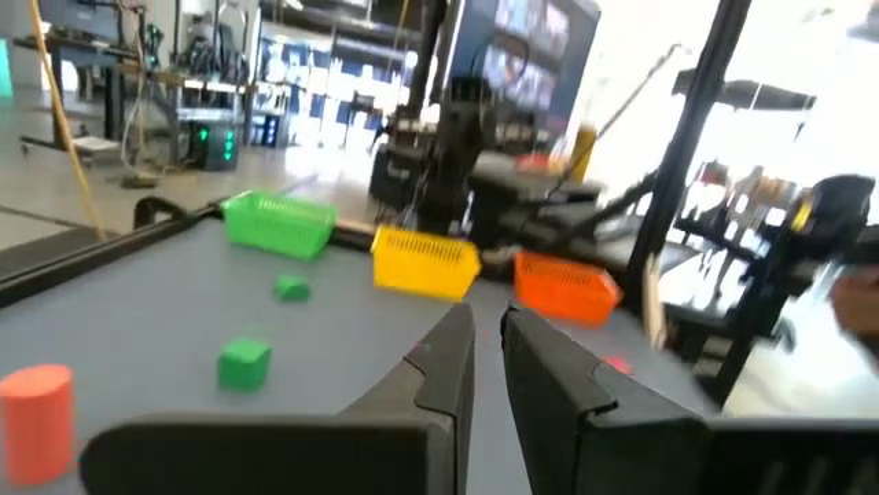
Counting pixel columns from the left edge, does the red cylinder at (37, 387) sit in a lower-numbered column than the small green cube at (242, 365)?
yes
If pixel size alone were used to judge real size, would that method overestimate or underestimate the red cylinder at (37, 387) relative to the small green cube at (242, 365)?
overestimate
If an object at the centre and the red cylinder at (37, 387) were listed from left to right, would the red cylinder at (37, 387) be listed after or before the centre object?
before
Which side of the small green cube at (242, 365) would you tap to send it toward the middle of the picture, right or left?
left
